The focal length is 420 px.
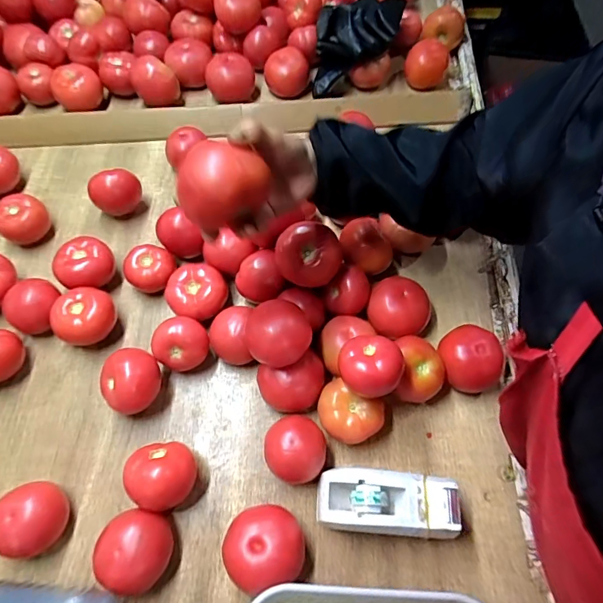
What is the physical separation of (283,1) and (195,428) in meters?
0.77

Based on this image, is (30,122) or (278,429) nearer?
(278,429)

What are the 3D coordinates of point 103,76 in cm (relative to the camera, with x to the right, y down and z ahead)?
(-35.3, -40.1, 75.7)

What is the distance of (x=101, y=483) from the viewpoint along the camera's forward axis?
49.2 cm

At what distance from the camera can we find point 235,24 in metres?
0.78

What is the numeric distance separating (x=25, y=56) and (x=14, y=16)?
11.0 centimetres

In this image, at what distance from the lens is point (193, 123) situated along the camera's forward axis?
703 millimetres

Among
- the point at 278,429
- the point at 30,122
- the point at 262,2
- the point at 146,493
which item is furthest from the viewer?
the point at 262,2

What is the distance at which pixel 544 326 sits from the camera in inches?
11.68

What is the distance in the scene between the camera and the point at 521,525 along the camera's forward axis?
18.40 inches

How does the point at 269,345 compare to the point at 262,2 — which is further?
the point at 262,2

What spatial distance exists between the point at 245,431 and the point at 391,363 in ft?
0.66

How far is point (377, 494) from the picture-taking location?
0.41m

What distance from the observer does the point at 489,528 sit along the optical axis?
465mm

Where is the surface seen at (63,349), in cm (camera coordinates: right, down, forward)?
(-32.0, 6.5, 56.9)

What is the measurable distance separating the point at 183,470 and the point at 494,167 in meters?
0.42

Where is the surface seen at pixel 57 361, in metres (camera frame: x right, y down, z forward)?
(-0.324, 0.080, 0.563)

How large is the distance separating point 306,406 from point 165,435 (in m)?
0.17

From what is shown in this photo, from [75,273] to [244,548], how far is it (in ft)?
1.29

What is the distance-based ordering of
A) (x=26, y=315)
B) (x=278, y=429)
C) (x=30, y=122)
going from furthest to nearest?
1. (x=30, y=122)
2. (x=26, y=315)
3. (x=278, y=429)

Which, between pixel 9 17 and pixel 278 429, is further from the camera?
pixel 9 17

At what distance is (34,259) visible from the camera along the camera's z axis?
2.066ft

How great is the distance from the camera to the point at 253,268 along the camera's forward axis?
543mm
